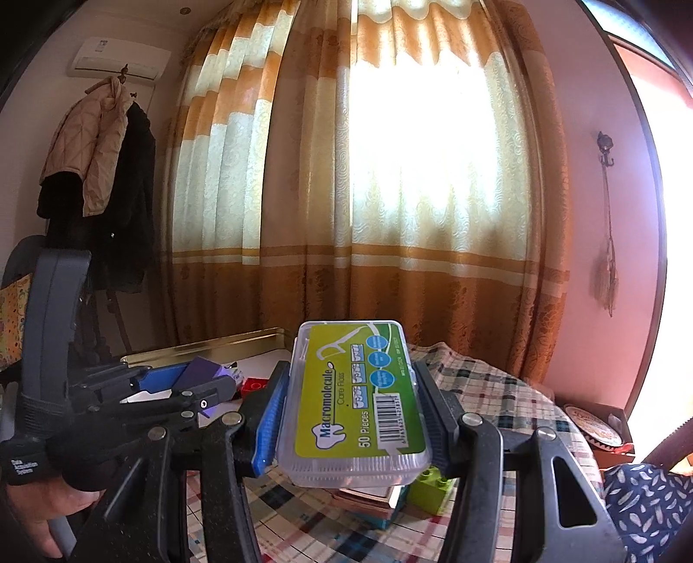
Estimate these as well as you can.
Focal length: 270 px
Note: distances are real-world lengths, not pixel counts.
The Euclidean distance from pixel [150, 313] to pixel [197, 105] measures 1379 mm.
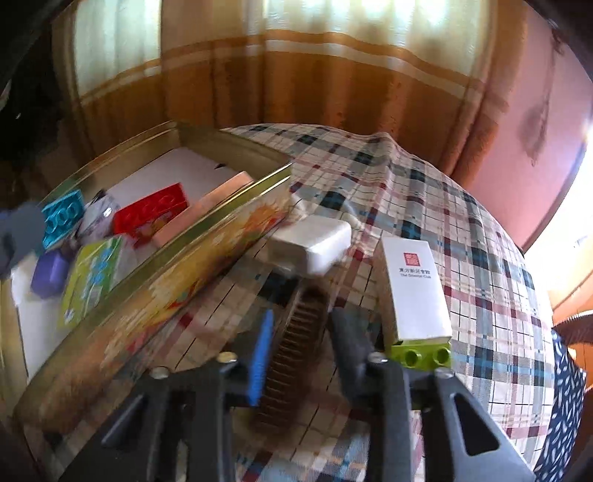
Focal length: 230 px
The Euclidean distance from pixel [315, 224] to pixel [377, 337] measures 86 mm.
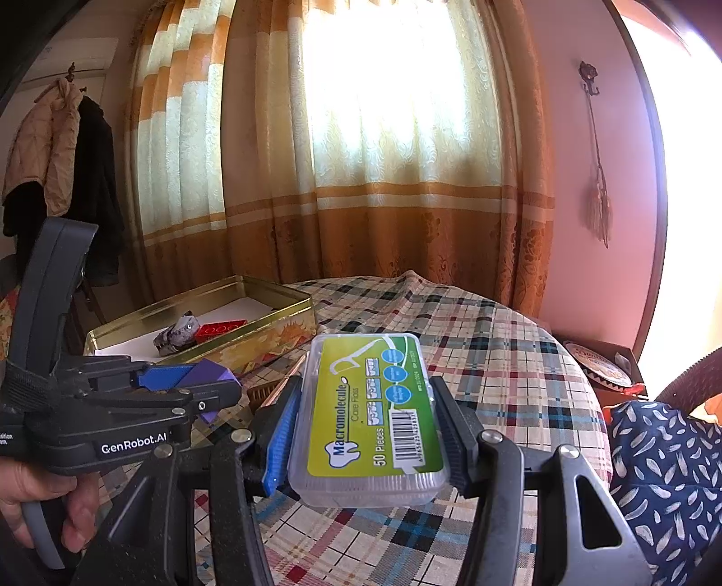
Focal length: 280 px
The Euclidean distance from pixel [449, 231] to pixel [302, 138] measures 492 mm.
